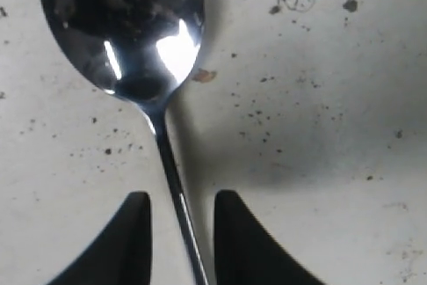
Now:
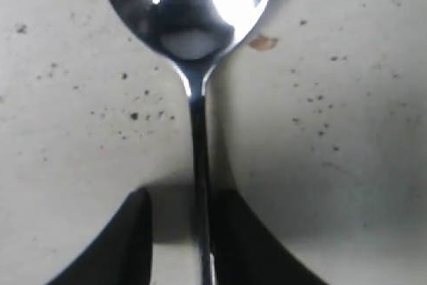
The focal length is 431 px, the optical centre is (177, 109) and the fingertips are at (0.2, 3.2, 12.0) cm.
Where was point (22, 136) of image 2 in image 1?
[15, 184]
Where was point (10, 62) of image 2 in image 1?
out of view
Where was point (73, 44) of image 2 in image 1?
[46, 101]
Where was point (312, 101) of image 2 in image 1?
[252, 116]
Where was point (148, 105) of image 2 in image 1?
[118, 141]
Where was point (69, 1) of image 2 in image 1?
[37, 66]
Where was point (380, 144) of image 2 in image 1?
[314, 142]
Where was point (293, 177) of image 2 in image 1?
[249, 179]
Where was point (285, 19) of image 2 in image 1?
[219, 55]
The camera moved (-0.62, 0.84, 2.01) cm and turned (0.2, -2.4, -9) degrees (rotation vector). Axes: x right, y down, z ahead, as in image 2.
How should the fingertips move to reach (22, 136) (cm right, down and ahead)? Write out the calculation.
Same point in image 1: (15, 184)
Lens distortion: small
With the camera's turn undone = (15, 184) rotated by (-0.2, 2.4, 9) degrees = (26, 160)
Parallax in y = 160 - 136 = 24 px
Pixels from centre = 160 - 109 = 51 px
Depth = (focal length × move down - pixels from centre × move ahead) / parallax = (431 × 0.84 - 51 × 2.01) / 24 = (362.04 - 102.51) / 24 = 259.53 / 24 = 10.8 cm
Right of the camera = (x - centre x) × depth / focal length = (22 - 177) × 10.8 / 431 = -3.9 cm
Down from the camera = (y - centre y) × depth / focal length = (136 - 109) × 10.8 / 431 = 0.7 cm
From the fingertips = (right, down, depth) - fingertips = (-3.9, 0.7, 10.8) - (0.2, 3.2, 12.0) = (-4.1, -2.5, -1.2) cm
Between the fingers? no
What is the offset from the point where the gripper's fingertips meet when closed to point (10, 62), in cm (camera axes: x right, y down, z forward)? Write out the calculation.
Same point in image 1: out of view, so can't triangulate
Estimated depth ≈ 10.9 cm
Right of the camera = (x - centre x) × depth / focal length = (10 - 177) × 10.9 / 431 = -4.2 cm
Down from the camera = (y - centre y) × depth / focal length = (62 - 109) × 10.9 / 431 = -1.2 cm
From the fingertips = (right, down, depth) - fingertips = (-4.2, -1.2, 10.9) - (0.2, 3.2, 12.0) = (-4.4, -4.4, -1.1) cm
Between the fingers? no
